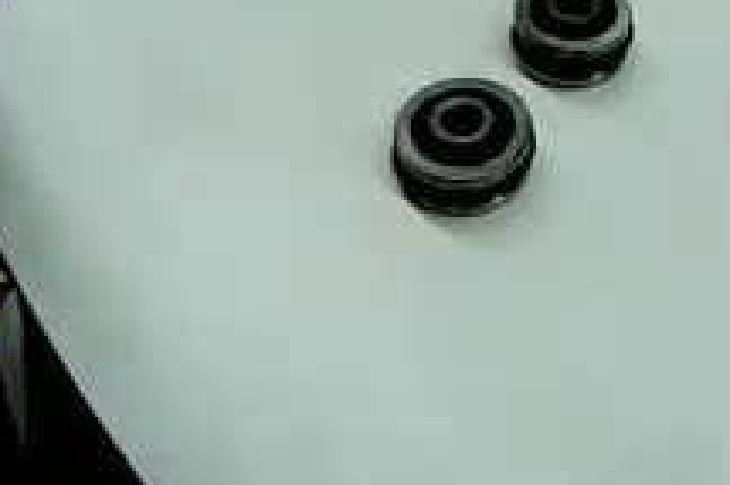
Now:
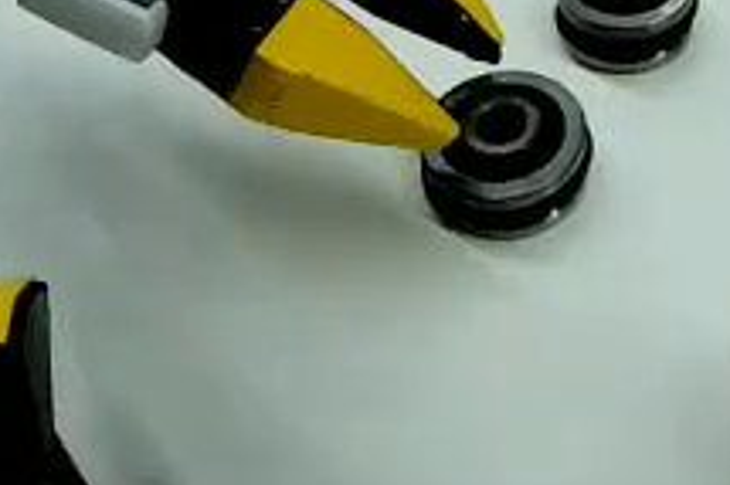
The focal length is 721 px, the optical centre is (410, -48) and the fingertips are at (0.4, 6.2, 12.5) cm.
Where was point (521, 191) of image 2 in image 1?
[473, 176]
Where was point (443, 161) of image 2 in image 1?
[409, 145]
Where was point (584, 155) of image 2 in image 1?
[528, 152]
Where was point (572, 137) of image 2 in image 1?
[519, 136]
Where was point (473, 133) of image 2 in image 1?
[438, 125]
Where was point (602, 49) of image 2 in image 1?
[549, 66]
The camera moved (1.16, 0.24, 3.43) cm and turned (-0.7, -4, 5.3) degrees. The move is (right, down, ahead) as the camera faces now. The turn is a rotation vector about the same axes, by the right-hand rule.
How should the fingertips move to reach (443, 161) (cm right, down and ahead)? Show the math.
Same point in image 1: (409, 145)
Lens distortion: small
Corrected for the turn = (409, 145) rotated by (0.7, 4, -5.3) degrees = (477, 133)
Disparity in x = 477 - 443 = 34 px
Pixels from centre = 477 - 410 = 67 px
Depth = (focal length × move right - pixels from centre × move ahead) / disparity = (721 × 1.16 - 67 × 3.43) / 34 = (836.36 - 229.81) / 34 = 606.55 / 34 = 17.8 cm
Right of the camera = (x - centre x) × depth / focal length = (443 - 410) × 17.8 / 721 = 0.8 cm
Down from the camera = (y - centre y) × depth / focal length = (161 - (-48)) × 17.8 / 721 = 5.2 cm
From the fingertips = (right, down, depth) - fingertips = (0.8, 5.2, 17.8) - (0.4, 6.2, 12.5) = (0.4, -1.0, 5.3) cm
Between the fingers? no
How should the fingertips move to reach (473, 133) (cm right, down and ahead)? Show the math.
Same point in image 1: (438, 125)
Lens distortion: small
Corrected for the turn = (438, 125) rotated by (0.7, 4, -5.3) degrees = (504, 111)
Disparity in x = 504 - 473 = 31 px
Pixels from centre = 504 - 410 = 94 px
Depth = (focal length × move right - pixels from centre × move ahead) / disparity = (721 × 1.16 - 94 × 3.43) / 31 = (836.36 - 322.42) / 31 = 513.94 / 31 = 16.6 cm
Right of the camera = (x - centre x) × depth / focal length = (473 - 410) × 16.6 / 721 = 1.5 cm
Down from the camera = (y - centre y) × depth / focal length = (133 - (-48)) × 16.6 / 721 = 4.2 cm
From the fingertips = (right, down, depth) - fingertips = (1.5, 4.2, 16.6) - (0.4, 6.2, 12.5) = (1.1, -2.0, 4.1) cm
Between the fingers? no
